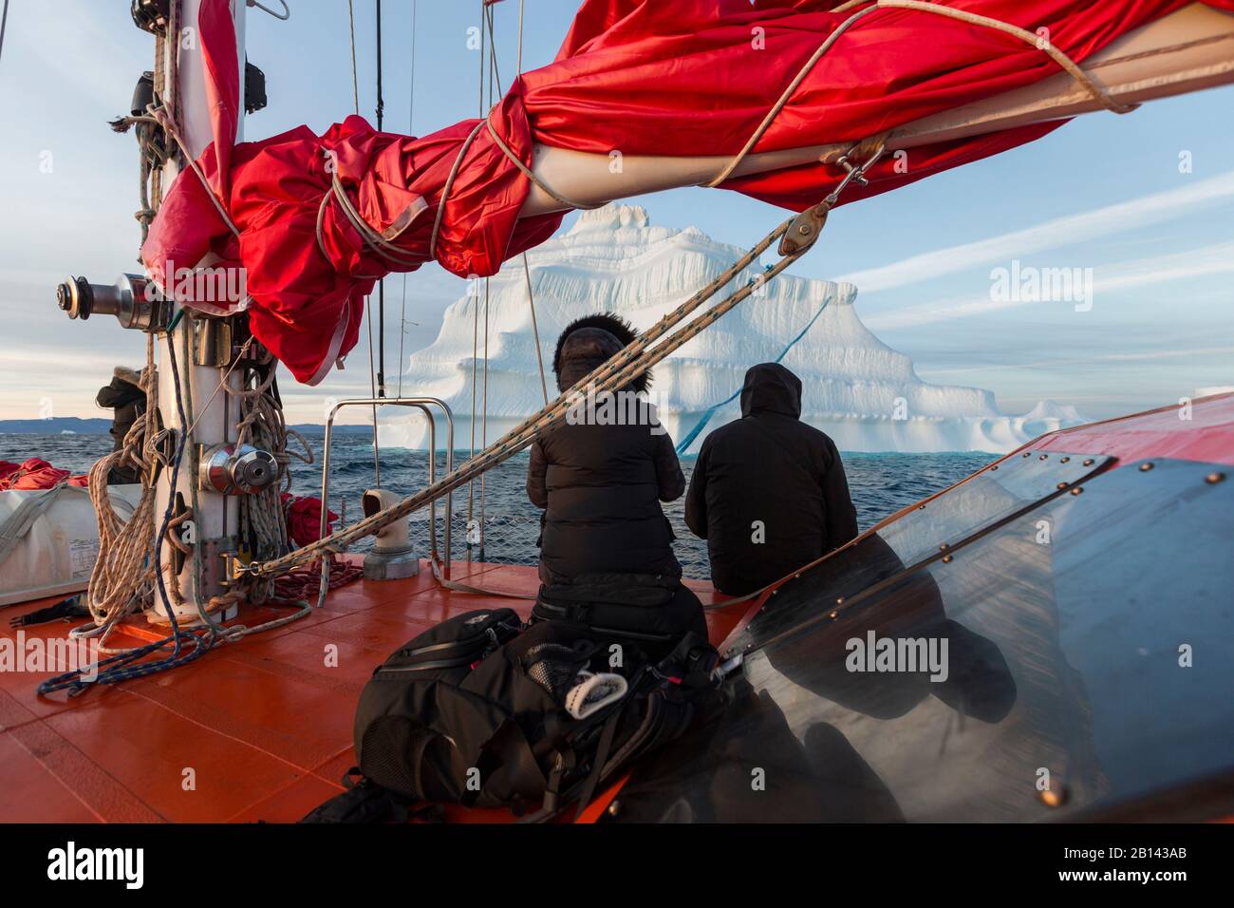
what is distance of the rigging rope located at (558, 409) to the camera
Report lengths in feet. Answer: approx. 6.8ft
